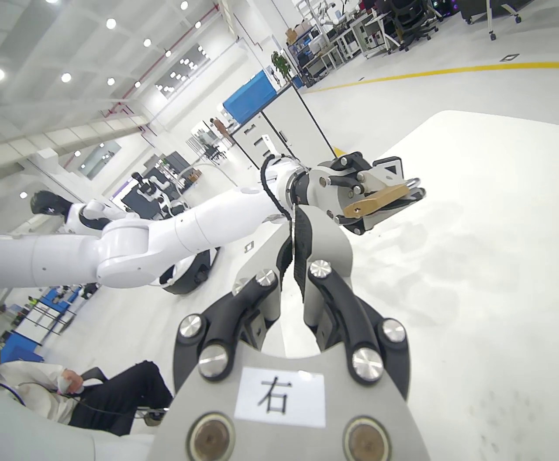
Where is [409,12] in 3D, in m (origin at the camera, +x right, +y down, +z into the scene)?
(1.914, -2.994, 2.846)

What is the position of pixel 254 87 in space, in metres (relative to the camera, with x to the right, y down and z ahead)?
(-0.194, -1.004, 1.608)

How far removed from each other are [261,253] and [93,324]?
15.201ft

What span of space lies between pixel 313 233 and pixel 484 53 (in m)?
3.00

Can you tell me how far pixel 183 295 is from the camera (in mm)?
2125

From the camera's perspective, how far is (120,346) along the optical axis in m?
2.21

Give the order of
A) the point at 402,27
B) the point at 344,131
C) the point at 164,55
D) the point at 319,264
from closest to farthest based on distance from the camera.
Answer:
the point at 319,264
the point at 344,131
the point at 402,27
the point at 164,55

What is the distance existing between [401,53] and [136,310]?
5.42 metres

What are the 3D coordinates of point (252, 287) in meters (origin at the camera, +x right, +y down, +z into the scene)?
(-0.010, 0.027, 0.081)

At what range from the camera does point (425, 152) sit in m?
0.45

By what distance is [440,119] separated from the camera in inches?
18.98

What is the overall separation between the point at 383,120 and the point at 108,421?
290.8 cm

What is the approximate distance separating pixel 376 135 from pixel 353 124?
0.58 metres

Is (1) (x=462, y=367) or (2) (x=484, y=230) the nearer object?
(1) (x=462, y=367)

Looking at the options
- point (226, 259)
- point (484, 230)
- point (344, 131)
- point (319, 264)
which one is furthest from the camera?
point (344, 131)

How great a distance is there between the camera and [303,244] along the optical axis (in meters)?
0.10

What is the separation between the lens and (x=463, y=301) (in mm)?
238

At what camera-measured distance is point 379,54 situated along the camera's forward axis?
3723mm

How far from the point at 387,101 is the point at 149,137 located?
18.886 feet

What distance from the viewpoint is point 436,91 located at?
1873 mm

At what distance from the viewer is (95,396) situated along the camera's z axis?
77.6 centimetres

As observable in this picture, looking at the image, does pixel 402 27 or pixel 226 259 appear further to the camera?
pixel 402 27

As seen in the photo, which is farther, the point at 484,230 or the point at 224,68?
the point at 224,68
